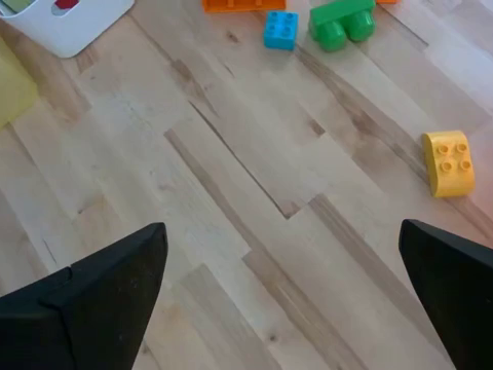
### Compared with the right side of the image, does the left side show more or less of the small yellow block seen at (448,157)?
Less.

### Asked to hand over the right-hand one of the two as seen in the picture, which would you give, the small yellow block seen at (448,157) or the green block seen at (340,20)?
The small yellow block.

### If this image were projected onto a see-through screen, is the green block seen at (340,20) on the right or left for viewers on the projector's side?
Right.

